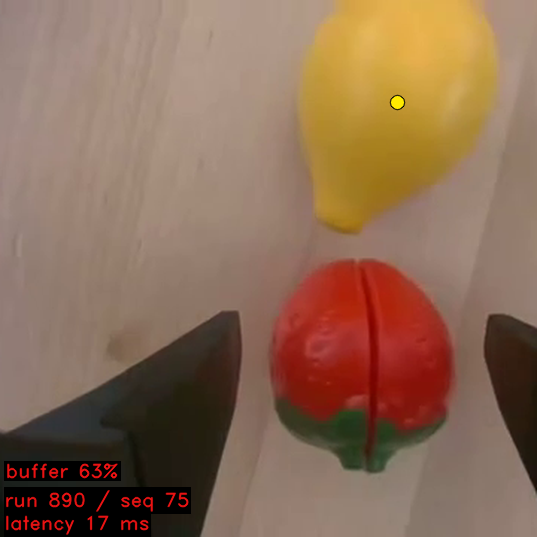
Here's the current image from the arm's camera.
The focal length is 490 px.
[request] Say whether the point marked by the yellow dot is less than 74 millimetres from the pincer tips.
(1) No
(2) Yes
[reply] 2
